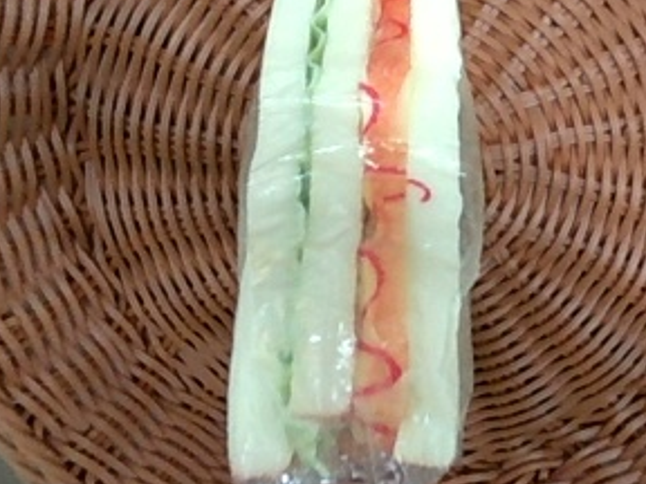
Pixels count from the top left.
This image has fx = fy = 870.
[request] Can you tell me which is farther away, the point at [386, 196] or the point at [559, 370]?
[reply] the point at [559, 370]
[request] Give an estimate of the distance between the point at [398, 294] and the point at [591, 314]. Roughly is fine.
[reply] 5 inches
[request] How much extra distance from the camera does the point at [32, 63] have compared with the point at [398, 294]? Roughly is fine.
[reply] 3 inches
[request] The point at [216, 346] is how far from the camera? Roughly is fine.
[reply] 12 inches
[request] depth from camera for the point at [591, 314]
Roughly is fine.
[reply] 11 inches
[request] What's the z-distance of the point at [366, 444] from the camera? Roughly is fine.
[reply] 7 inches
